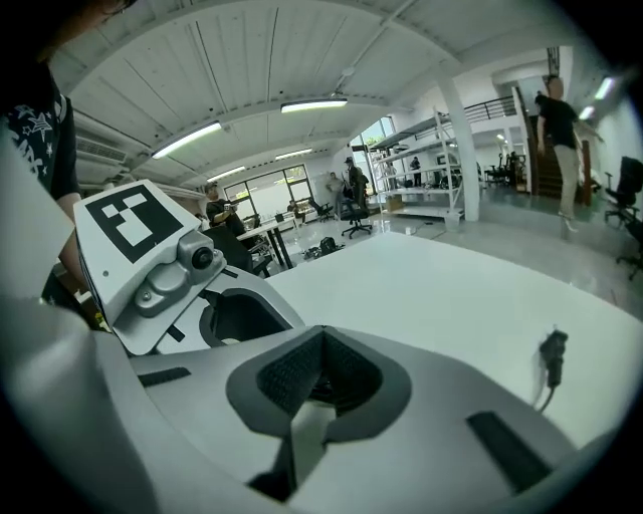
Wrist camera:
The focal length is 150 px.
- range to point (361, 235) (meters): 2.9
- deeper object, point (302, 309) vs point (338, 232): point (338, 232)
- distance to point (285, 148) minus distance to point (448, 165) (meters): 2.1
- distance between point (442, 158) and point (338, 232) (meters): 2.6
